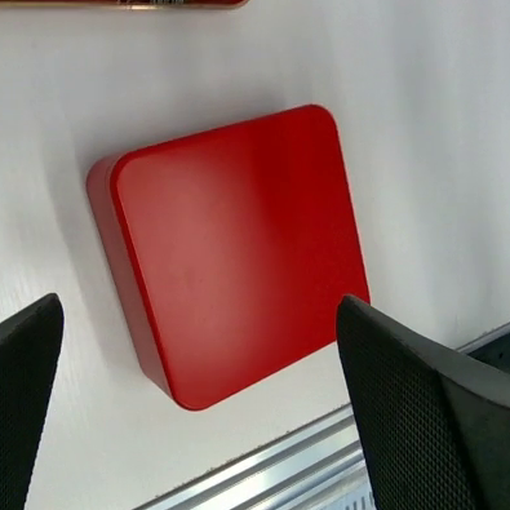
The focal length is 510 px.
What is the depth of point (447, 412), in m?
0.084
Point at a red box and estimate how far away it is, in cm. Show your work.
Location: (227, 224)
Opposite edges: (205, 132), (268, 374)
Apparent size = √((268 - 205)² + (374 - 132)²) = 250 px
Real size ≈ 17.8 cm
Distance = focal length · real size / apparent size = 510 · 17.8 / 250 = 36.3 cm
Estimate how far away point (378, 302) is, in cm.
50.4
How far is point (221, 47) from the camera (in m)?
0.401
